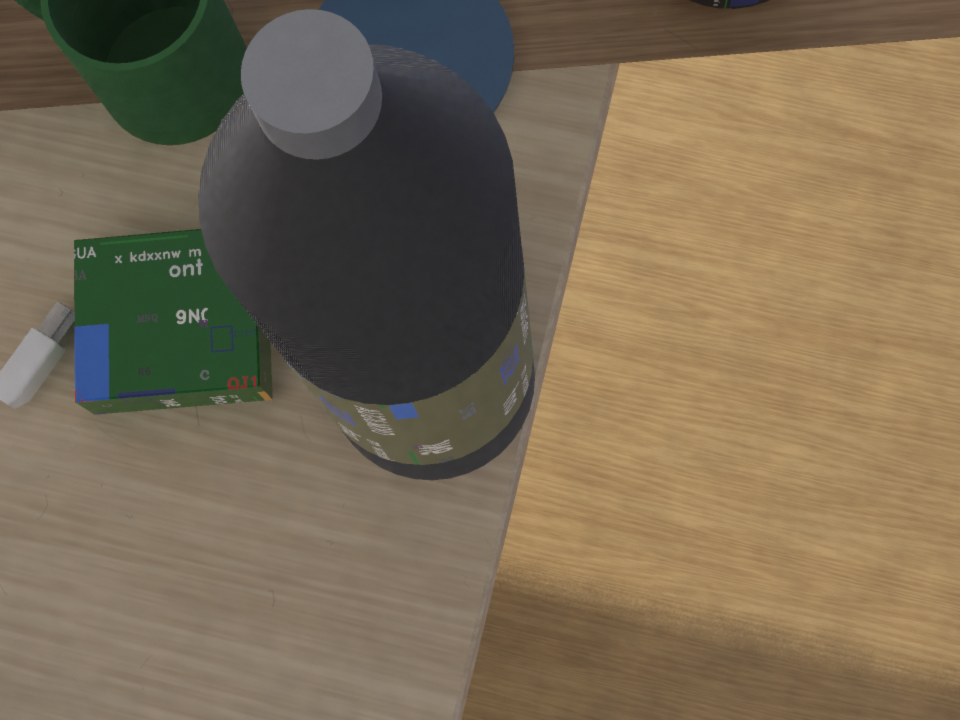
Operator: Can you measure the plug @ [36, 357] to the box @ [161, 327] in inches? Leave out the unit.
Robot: 2.3
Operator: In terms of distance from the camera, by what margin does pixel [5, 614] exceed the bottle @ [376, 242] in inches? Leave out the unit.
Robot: 9.8
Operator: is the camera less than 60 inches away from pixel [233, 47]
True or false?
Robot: true
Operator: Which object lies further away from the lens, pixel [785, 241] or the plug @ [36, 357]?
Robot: pixel [785, 241]
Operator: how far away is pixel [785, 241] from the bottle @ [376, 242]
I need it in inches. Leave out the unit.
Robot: 47.6
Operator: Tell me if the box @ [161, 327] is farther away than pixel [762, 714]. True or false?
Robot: false
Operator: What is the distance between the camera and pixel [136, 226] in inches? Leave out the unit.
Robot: 26.0
